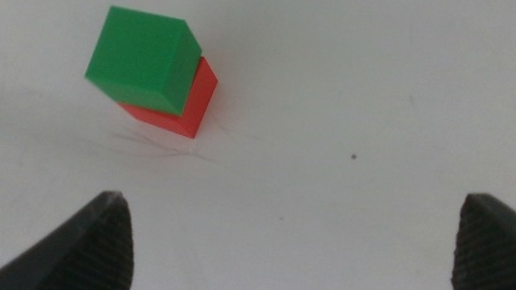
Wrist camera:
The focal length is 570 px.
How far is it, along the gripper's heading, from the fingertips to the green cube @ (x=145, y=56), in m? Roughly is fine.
0.23 metres
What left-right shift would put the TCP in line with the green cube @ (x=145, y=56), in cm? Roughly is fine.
left by 8 centimetres
